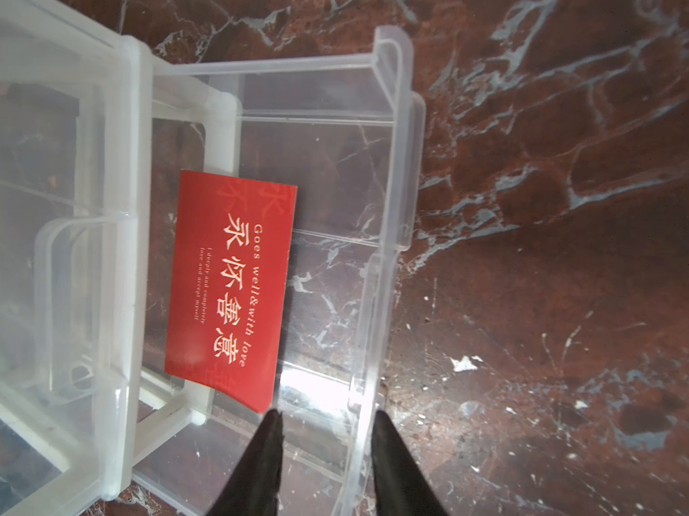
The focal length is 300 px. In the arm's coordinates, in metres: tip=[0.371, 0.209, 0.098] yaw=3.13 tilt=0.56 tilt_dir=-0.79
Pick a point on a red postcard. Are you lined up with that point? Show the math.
Red postcard: at (231, 289)
Going straight down, the gripper lands at: (387, 333)
Error right in the picture ≈ -0.105 m
Error up in the picture ≈ 0.017 m
Picture right, in the arm's axes = (cos(yaw), sin(yaw)) = (cos(3.13), sin(3.13)) = (-1.000, 0.012)
Picture up, in the arm's axes = (-sin(yaw), cos(yaw)) = (-0.012, -1.000)
Move = error right × picture right + error up × picture up = -0.105 × (-1.000, 0.012) + 0.017 × (-0.012, -1.000) = (0.105, -0.018) m
Goal = tip + move = (0.371, 0.209) + (0.105, -0.018) = (0.476, 0.191) m
Length of the move = √(0.105² + (-0.018)²) = 0.107 m
Lined up (within 0.02 m)? 0.107 ≥ 0.02, so no
